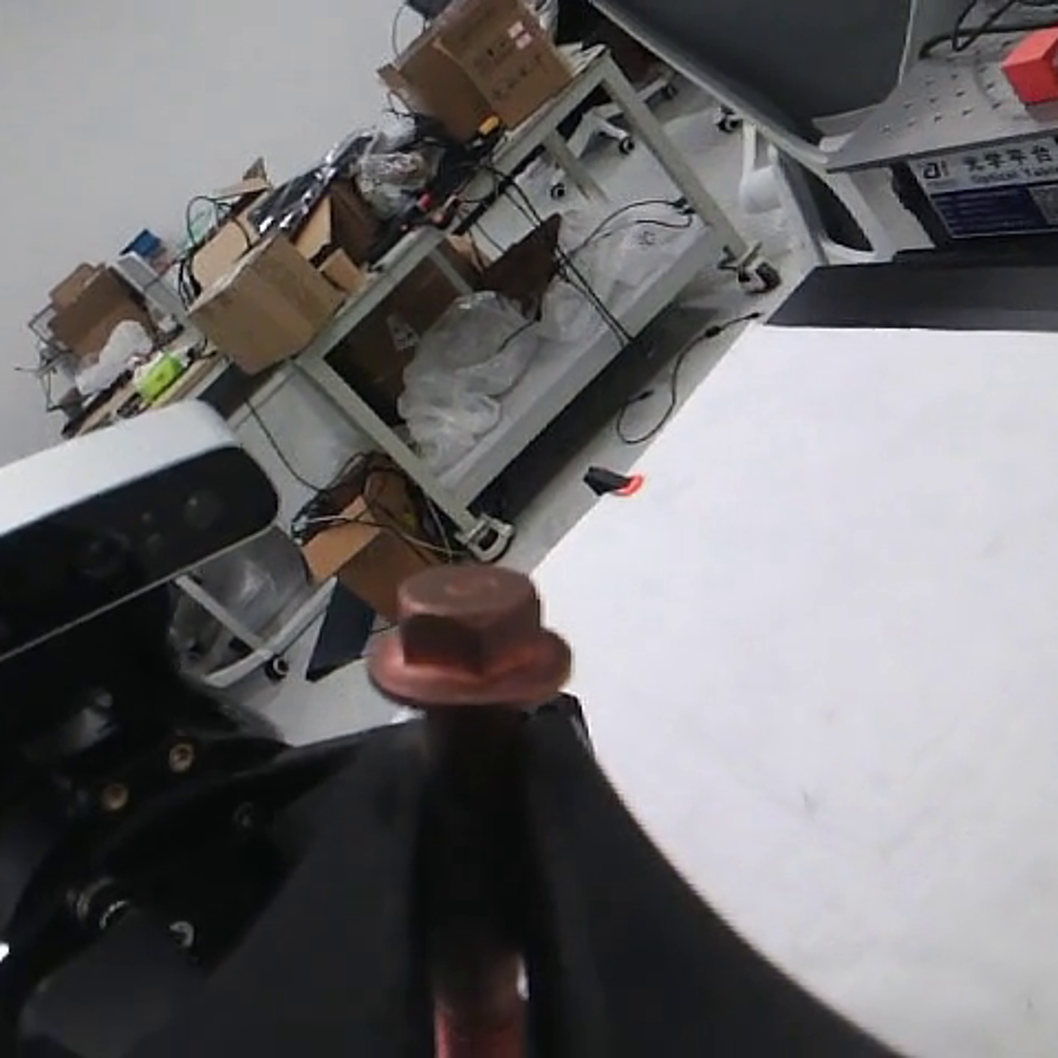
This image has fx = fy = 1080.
### i wonder if the box at 272,303 is wider than 5 inches
Yes or no?
Yes

### Given the copper-coloured bolt at 468,644 and the box at 272,303, return the one closer to the camera.
The copper-coloured bolt

